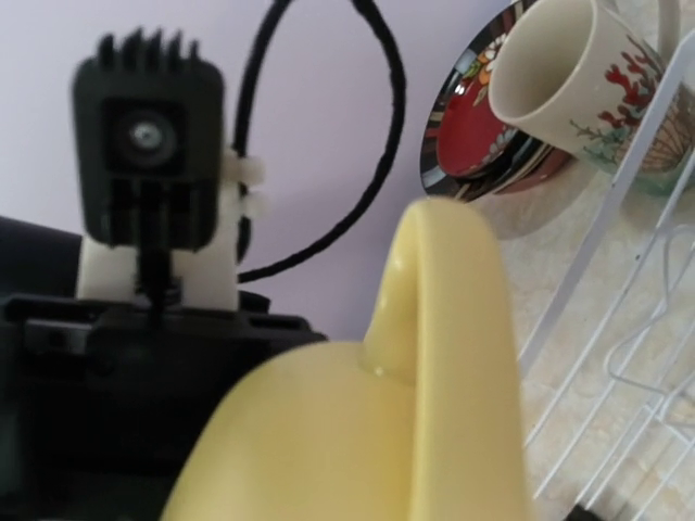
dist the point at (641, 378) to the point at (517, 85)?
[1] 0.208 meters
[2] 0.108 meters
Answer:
[1]
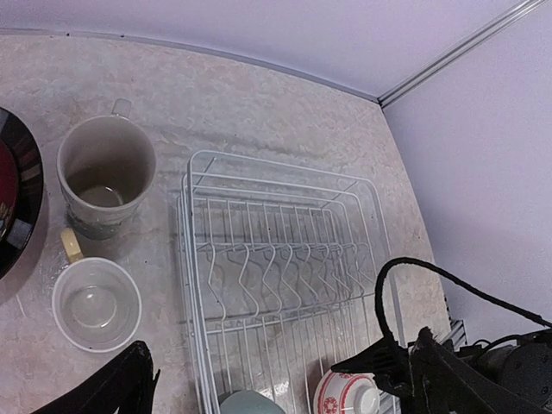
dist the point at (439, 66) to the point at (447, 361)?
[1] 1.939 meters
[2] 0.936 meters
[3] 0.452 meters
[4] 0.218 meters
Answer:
[2]
